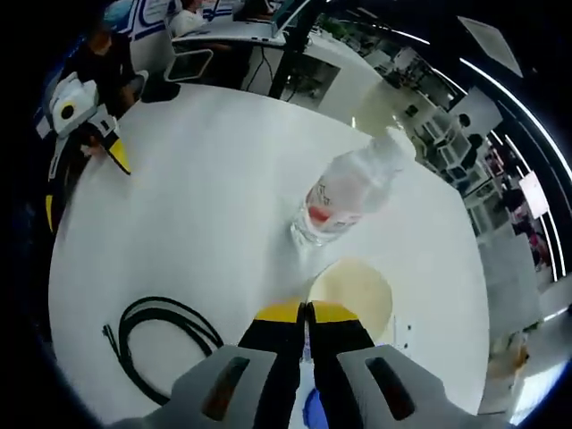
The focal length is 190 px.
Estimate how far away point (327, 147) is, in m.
0.36
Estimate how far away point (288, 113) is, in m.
0.37
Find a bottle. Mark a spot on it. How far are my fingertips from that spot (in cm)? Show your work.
Where the fingertips would meet: at (318, 295), depth ≈ 12.8 cm
Bottle: at (352, 188), depth ≈ 14.7 cm
Ahead = object depth - fingertip depth = 14.7 - 12.8 = 1.9 cm
Right of the fingertips ≈ 2.8 cm
Down from the fingertips ≈ -7.9 cm
Total distance = √(ahead² + right² + down²) = √(1.9² + 2.8² + (-7.9)²) = 8.6 cm
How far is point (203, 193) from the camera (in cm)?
22.3
